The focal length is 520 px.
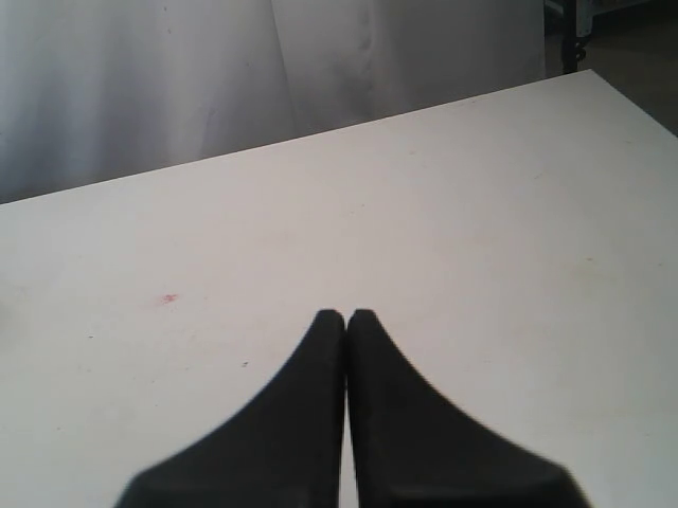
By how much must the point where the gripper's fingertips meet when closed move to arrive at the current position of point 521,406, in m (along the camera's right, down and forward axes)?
(0.104, 0.068, 0.183)

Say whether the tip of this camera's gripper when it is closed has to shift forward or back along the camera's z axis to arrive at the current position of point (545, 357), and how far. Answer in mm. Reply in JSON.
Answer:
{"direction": "forward", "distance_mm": 207}

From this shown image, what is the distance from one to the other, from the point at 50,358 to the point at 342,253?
0.852 ft

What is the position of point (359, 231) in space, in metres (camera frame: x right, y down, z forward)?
(0.020, 0.000, 0.490)

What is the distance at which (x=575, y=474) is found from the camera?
266 mm

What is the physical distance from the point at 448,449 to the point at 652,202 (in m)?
0.44

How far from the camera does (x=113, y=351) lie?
428mm

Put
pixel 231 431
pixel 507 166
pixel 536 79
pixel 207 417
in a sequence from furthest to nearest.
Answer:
pixel 536 79, pixel 507 166, pixel 207 417, pixel 231 431

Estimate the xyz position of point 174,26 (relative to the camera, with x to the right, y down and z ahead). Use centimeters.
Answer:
(-22.7, -28.4, 72.9)

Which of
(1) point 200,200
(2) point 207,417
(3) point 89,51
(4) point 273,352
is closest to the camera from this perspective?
(2) point 207,417

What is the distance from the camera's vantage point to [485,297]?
38.0 centimetres

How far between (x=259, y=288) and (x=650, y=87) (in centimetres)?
224.1

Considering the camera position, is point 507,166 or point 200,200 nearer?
point 507,166

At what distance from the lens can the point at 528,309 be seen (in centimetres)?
36.2

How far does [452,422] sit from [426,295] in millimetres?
331

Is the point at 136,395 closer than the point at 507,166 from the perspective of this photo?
Yes

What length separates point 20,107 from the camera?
30.40 inches

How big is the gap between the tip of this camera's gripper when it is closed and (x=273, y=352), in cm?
27.5

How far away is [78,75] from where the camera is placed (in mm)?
754

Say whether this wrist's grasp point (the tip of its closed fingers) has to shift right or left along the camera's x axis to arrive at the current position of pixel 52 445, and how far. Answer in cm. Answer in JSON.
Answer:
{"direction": "left", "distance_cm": 19.7}

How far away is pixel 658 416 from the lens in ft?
0.92

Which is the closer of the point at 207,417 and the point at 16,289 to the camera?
the point at 207,417

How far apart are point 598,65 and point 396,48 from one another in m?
2.07

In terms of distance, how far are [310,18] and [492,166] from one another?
368 mm

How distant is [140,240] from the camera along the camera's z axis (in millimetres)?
572

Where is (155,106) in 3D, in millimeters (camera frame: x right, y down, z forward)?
(-272, -186, 782)

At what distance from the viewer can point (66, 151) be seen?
812mm
